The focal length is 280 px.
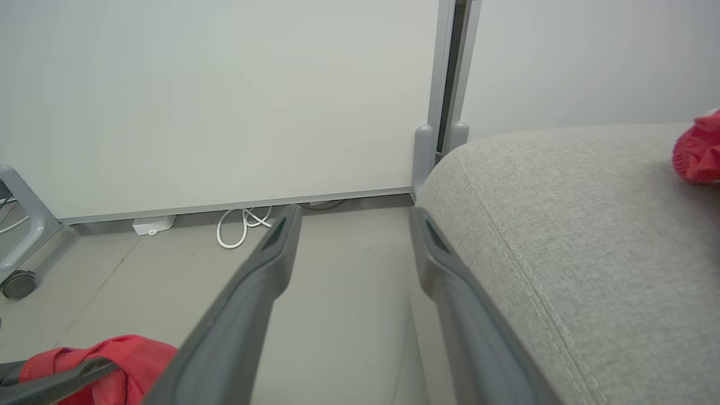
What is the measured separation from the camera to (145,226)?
2.347 feet

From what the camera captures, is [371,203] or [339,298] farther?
[371,203]

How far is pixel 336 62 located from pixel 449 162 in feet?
1.040

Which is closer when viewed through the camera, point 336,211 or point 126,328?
point 126,328

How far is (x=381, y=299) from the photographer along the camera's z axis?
543mm

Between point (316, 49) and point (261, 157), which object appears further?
point (261, 157)

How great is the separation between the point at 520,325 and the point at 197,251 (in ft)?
2.316

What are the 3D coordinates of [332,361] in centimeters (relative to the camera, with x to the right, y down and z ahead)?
(-4.3, 27.0, 45.7)

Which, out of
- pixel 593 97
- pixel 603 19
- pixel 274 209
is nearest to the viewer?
pixel 603 19

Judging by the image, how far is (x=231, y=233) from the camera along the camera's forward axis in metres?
0.710

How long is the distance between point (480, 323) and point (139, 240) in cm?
88.5

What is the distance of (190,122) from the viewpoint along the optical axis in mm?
553

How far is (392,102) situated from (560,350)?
20.05 inches

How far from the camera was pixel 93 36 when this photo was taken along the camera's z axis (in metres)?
0.446

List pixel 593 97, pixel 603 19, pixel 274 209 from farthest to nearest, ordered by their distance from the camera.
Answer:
1. pixel 274 209
2. pixel 593 97
3. pixel 603 19

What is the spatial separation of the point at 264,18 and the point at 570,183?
1.652 feet

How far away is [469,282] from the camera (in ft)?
0.233

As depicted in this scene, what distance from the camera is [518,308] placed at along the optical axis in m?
0.167

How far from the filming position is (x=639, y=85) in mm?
568

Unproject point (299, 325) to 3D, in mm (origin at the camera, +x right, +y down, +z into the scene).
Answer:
(-108, 234, 508)

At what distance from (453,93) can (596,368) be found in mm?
539

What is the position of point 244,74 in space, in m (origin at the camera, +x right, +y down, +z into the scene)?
(-0.210, -0.235, 0.508)

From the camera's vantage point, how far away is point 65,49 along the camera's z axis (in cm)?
45.2
